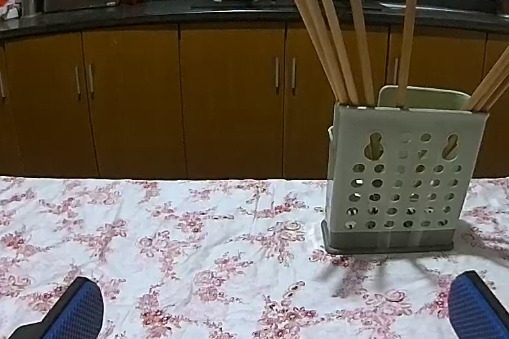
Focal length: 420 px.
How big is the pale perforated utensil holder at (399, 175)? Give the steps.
Real span ≈ 15.7 cm
Edge pixels: (397, 252), (413, 87)
Span in pixels = sqrt((413 - 397)^2 + (252 - 87)^2) = 166 px
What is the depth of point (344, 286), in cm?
33.7
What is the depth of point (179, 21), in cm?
139.3
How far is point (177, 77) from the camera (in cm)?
147.2
